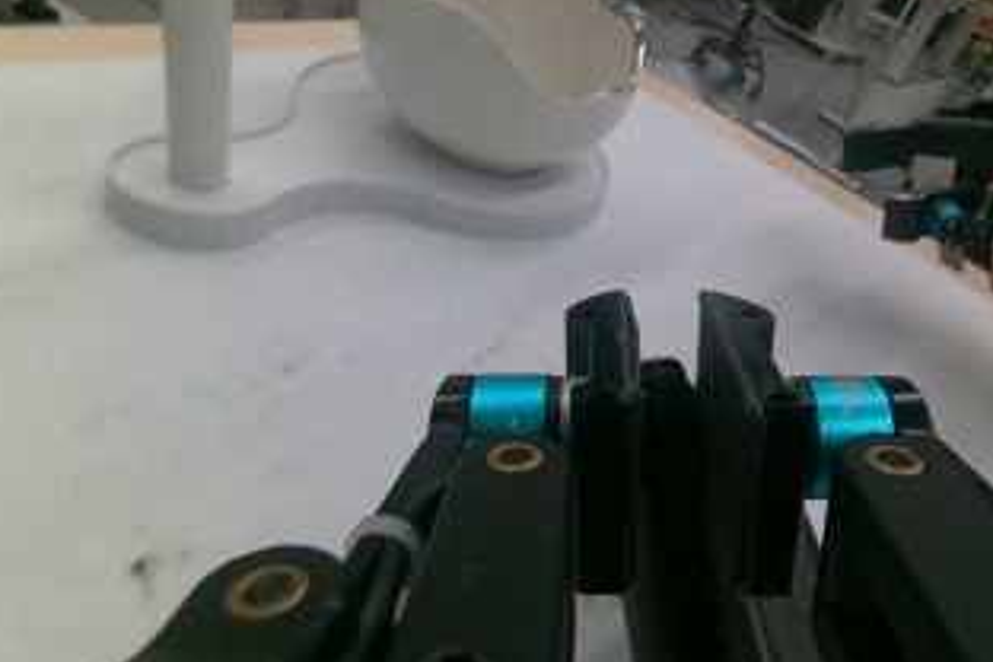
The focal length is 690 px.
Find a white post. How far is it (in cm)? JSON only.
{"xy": [192, 132], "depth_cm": 24.3}
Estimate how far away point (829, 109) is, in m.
3.352
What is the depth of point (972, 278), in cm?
51.8
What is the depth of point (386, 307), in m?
0.263
